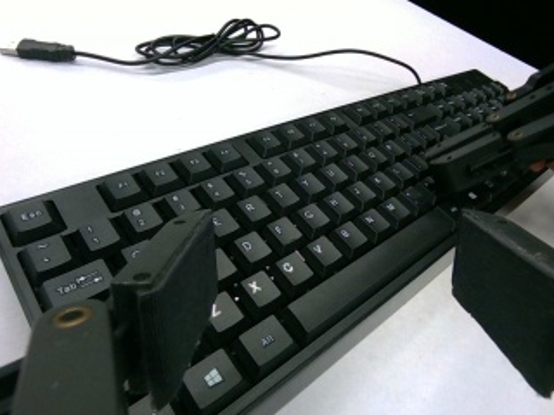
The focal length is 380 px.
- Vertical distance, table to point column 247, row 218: 0.8 inches
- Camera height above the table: 6.3 inches
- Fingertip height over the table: 3.0 inches
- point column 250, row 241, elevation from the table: 0.8 inches
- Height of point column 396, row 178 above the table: 0.8 inches
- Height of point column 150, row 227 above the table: 0.9 inches
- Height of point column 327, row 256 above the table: 0.8 inches
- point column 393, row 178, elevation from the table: 0.8 inches
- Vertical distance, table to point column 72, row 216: 0.8 inches
